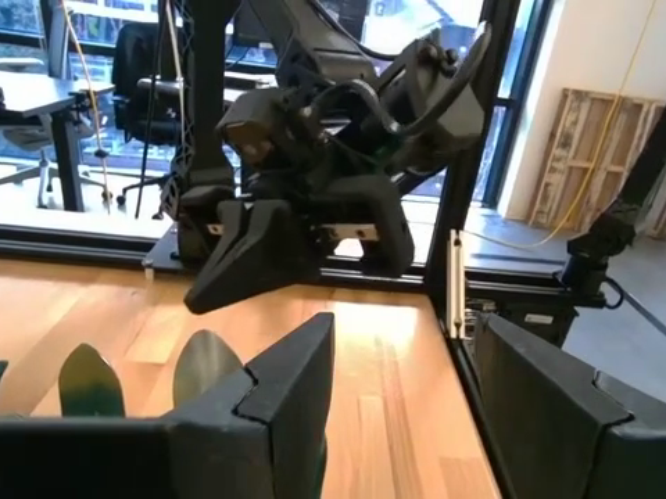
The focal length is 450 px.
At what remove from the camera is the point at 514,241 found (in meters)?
3.195

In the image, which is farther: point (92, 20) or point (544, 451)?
point (92, 20)

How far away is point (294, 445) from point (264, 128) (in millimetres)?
234

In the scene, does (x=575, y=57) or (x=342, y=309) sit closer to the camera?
(x=342, y=309)

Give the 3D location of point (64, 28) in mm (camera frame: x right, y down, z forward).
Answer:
(-1686, -1394, 2933)

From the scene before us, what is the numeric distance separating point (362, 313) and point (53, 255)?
450mm

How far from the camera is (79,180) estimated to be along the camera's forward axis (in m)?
2.321

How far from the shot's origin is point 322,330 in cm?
9.2

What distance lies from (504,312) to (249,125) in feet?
1.824

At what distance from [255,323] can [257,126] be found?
35.1 centimetres

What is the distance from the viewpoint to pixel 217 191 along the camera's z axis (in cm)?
34.9

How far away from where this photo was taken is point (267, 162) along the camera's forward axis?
0.303 meters

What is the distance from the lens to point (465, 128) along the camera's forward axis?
1.008ft

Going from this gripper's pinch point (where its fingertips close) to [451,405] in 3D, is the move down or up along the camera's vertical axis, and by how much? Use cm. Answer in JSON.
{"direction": "down", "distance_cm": 15.2}

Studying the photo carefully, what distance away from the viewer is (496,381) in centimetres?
8.8

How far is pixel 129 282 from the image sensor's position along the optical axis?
2.107ft

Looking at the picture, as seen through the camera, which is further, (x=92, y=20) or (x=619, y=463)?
(x=92, y=20)

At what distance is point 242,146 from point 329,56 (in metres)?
0.123

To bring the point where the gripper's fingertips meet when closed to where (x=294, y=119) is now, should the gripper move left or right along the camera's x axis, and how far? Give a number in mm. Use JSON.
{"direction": "left", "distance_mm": 40}

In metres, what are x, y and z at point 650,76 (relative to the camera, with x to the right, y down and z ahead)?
(2.317, -1.265, 3.123)

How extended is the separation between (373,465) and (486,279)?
0.405 meters

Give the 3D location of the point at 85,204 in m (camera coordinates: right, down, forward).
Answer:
(-1.354, -0.247, 2.545)

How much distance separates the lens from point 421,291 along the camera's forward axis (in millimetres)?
691

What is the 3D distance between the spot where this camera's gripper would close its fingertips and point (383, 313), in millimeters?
534

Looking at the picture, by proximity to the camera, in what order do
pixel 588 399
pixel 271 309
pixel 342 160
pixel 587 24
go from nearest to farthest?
pixel 588 399, pixel 342 160, pixel 271 309, pixel 587 24

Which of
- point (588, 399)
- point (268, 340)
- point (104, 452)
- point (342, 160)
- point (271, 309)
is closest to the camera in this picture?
point (104, 452)

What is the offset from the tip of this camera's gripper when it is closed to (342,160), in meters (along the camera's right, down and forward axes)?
(-0.011, -0.081, 0.200)
